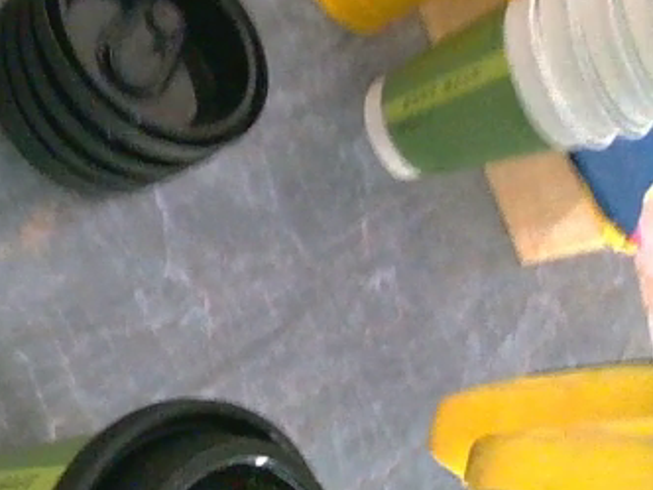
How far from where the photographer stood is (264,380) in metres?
0.35

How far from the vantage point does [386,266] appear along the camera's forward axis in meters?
0.44

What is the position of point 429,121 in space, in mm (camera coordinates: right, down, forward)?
(52, -65, 417)

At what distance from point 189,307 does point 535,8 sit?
21.0cm

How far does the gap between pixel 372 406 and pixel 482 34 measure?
193 mm

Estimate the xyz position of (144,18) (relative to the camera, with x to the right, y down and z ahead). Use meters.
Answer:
(-0.066, -0.082, 0.275)

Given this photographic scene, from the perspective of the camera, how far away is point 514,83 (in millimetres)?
377

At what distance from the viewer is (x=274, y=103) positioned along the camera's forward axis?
1.288 ft

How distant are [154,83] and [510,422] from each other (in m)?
0.16

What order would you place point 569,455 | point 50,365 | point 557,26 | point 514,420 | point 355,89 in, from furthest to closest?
point 355,89 > point 557,26 > point 50,365 > point 514,420 > point 569,455

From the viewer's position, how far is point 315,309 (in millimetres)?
386

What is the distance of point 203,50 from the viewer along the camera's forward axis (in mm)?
291

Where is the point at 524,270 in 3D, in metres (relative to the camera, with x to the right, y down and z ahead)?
(0.132, 0.017, 0.551)

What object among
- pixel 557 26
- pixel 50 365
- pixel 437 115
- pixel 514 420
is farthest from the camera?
pixel 437 115

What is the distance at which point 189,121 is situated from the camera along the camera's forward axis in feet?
0.91

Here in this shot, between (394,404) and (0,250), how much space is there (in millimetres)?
229

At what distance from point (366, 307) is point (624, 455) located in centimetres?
28.8

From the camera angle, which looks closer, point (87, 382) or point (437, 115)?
point (87, 382)

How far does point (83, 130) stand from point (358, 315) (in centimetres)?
20.8

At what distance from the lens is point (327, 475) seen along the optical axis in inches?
14.54

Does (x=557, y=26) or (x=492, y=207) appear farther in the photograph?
(x=492, y=207)

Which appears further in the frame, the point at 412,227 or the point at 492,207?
the point at 492,207

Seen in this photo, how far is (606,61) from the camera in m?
0.35
